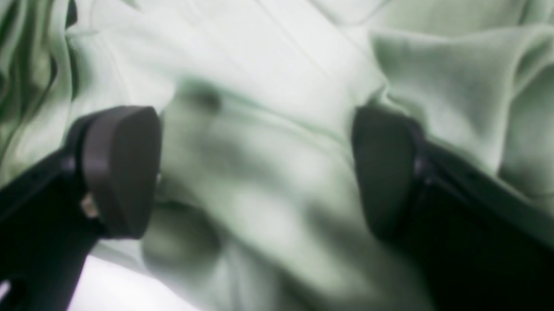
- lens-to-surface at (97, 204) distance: 7.2 centimetres.
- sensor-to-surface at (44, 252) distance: 6.2 centimetres.
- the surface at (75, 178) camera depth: 6.7 centimetres.
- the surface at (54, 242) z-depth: 6.5 centimetres.
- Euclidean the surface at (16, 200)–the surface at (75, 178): 1.2 centimetres.
